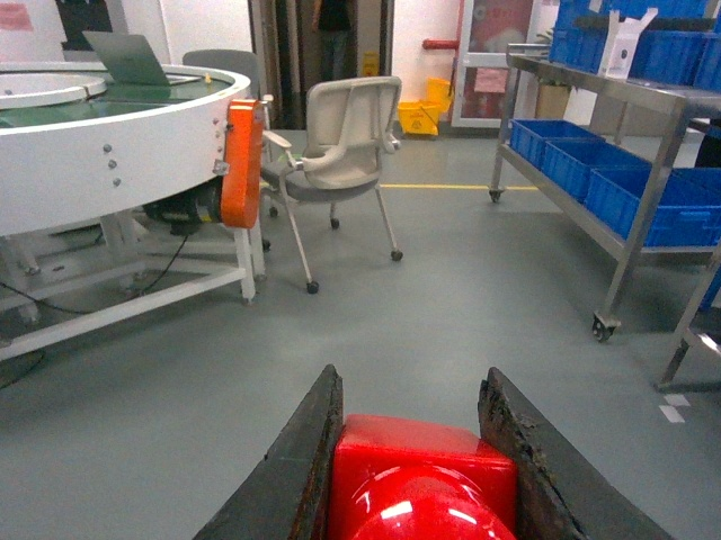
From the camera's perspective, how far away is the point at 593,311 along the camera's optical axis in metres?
1.957

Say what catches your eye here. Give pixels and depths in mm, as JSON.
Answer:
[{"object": "red block", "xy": [423, 474], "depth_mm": 73}, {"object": "shelf", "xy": [648, 191], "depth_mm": 1479}]

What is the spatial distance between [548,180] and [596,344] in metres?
0.889

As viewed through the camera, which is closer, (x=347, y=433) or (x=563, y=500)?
(x=563, y=500)

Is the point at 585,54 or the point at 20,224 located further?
the point at 585,54

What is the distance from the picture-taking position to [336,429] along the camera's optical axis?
0.276 feet

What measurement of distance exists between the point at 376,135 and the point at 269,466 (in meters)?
1.939

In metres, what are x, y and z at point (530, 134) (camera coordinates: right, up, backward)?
(0.901, 0.809, -2.472)

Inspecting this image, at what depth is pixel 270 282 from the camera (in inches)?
82.78

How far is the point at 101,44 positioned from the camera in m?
1.913

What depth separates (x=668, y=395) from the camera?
5.013ft

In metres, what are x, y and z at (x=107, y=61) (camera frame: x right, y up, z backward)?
(-1.130, 0.966, -1.971)

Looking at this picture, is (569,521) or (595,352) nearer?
(569,521)

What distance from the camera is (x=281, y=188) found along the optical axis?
1946 millimetres

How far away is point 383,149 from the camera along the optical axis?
1.931m

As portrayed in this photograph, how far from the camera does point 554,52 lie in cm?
247.5

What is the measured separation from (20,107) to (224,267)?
2.780ft

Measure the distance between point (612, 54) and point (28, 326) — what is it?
255.4 cm
